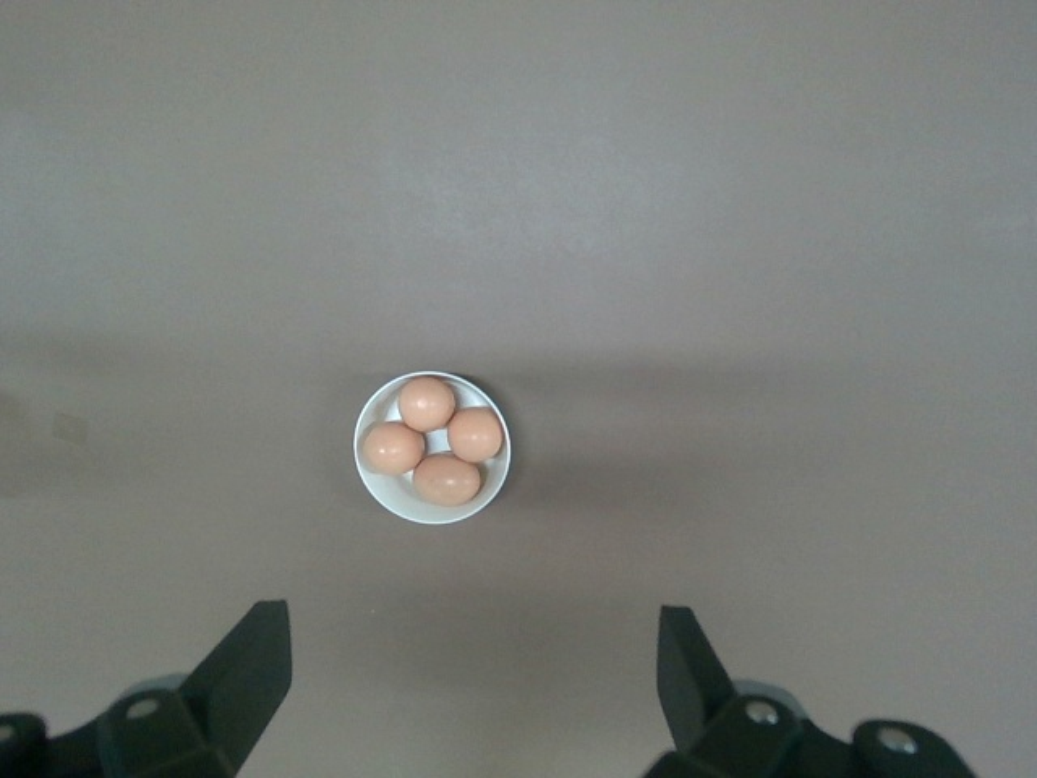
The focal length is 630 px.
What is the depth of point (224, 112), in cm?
48.2
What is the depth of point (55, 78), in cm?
48.4
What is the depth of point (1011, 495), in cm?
50.1
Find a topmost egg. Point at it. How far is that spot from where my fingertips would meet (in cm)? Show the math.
Where the fingertips would meet: at (481, 619), depth ≈ 16.4 cm
Topmost egg: at (426, 397), depth ≈ 46.2 cm
Forward = object depth - fingertip depth = 46.2 - 16.4 = 29.8 cm
Right of the fingertips ≈ -5.9 cm
Down from the fingertips ≈ -5.5 cm
Straight-line distance = sqrt(forward^2 + right^2 + down^2) = sqrt(29.8^2 + (-5.9)^2 + (-5.5)^2) = 30.9 cm
